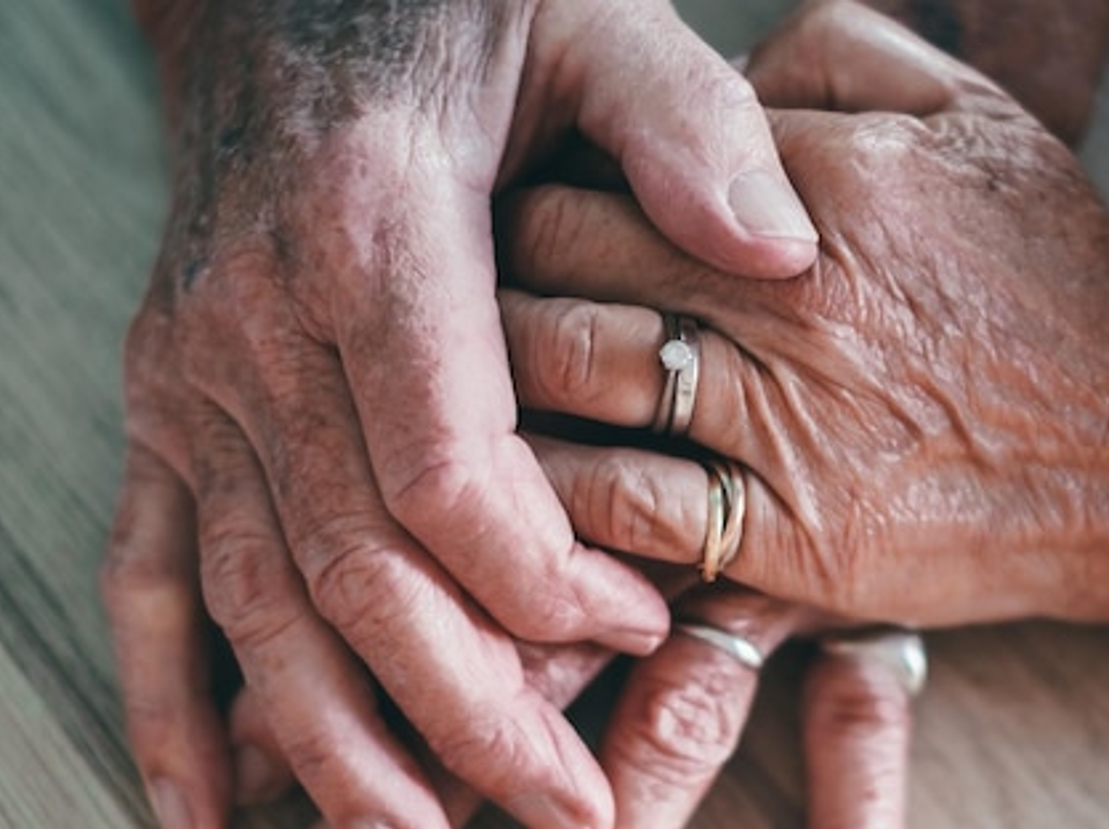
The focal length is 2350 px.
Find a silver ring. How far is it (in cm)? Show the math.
Position in the image: (679, 375)
Endpoints: (674, 434), (682, 317)
Span in pixels = sqrt((682 - 674)^2 + (434 - 317)^2) = 117 px
Real span ≈ 2.0 cm
Depth = focal length * real span / span in pixels = 2350 * 2.0 / 117 = 40.2 cm
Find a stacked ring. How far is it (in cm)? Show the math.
Position in the image: (722, 516)
Endpoints: (714, 580), (727, 460)
Span in pixels = sqrt((727 - 714)^2 + (580 - 460)^2) = 121 px
Real span ≈ 2.0 cm
Depth = focal length * real span / span in pixels = 2350 * 2.0 / 121 = 38.8 cm
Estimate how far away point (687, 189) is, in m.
0.386
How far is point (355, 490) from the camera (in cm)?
39.0
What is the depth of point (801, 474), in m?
0.397
